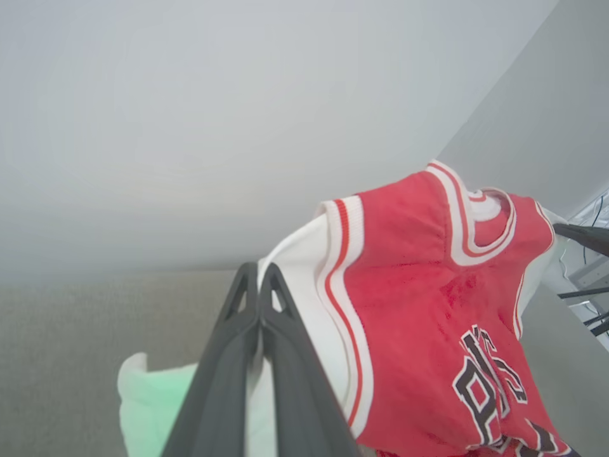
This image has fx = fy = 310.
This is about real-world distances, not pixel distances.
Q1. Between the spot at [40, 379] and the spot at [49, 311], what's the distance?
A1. 5.9cm

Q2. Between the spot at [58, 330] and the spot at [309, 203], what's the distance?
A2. 37.6cm

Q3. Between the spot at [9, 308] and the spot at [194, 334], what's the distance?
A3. 15.4cm

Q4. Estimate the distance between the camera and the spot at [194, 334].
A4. 28.1cm

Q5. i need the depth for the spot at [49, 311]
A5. 23.7cm

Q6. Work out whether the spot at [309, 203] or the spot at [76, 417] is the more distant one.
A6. the spot at [309, 203]

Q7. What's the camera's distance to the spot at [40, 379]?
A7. 20.1cm

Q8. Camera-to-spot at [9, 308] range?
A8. 22.4cm

